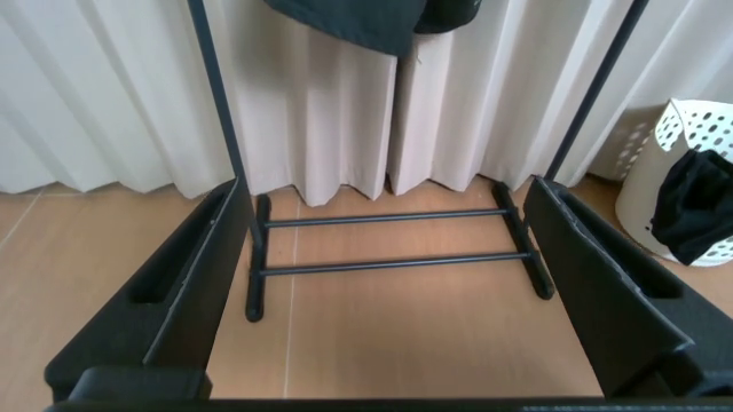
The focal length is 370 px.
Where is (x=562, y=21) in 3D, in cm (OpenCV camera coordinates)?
(45.8, -42.9, 85.1)

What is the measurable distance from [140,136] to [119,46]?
27.8cm

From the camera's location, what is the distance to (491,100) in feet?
3.254

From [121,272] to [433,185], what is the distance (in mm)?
960

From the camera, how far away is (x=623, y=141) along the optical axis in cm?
117.2

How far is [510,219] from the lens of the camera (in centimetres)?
115.7

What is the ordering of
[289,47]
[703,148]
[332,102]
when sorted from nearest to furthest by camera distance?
[289,47] → [332,102] → [703,148]

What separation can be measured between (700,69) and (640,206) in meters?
0.381

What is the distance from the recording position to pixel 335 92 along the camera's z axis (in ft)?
3.147

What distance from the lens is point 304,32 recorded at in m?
0.778

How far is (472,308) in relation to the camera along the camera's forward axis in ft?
3.184

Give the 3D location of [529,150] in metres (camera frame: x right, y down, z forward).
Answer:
(0.491, -0.170, 1.101)

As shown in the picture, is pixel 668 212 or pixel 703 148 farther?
pixel 703 148

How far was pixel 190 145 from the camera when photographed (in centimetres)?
104.8

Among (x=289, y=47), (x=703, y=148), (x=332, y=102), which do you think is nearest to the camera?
(x=289, y=47)

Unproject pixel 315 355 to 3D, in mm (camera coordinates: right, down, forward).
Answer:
(-111, 344, 876)

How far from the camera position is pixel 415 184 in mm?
1211

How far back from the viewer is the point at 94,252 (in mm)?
1060

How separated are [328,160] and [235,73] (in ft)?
1.119

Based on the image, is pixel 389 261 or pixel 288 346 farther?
pixel 389 261

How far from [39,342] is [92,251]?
26.7 centimetres

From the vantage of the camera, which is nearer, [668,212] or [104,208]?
[668,212]

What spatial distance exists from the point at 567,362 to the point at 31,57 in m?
1.423
